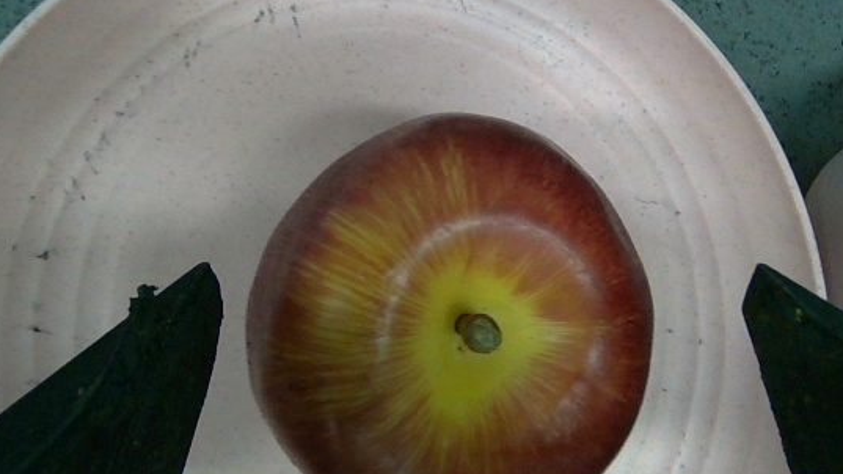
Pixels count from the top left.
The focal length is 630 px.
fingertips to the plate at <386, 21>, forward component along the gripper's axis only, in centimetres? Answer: About 9.8 cm.
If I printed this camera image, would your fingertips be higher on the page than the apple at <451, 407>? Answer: Yes.
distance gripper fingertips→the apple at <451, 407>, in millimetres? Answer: 20 mm from the fingertips.
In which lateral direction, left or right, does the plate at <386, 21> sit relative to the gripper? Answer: Confirmed: left.
